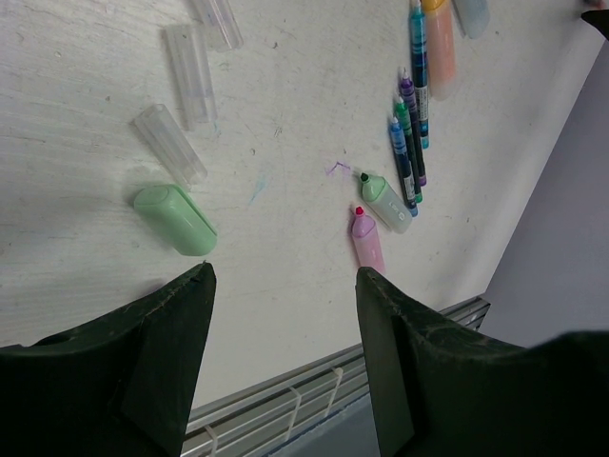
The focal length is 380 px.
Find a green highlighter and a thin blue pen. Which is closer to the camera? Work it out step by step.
Green highlighter: at (166, 207), depth ≈ 16.3 cm
Thin blue pen: at (398, 140), depth ≈ 29.3 cm
Depths: 16.3 < 29.3
Answer: green highlighter
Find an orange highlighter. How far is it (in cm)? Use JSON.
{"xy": [439, 16], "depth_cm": 25.4}
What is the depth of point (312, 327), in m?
0.336
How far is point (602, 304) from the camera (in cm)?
66.7
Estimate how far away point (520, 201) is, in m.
0.648
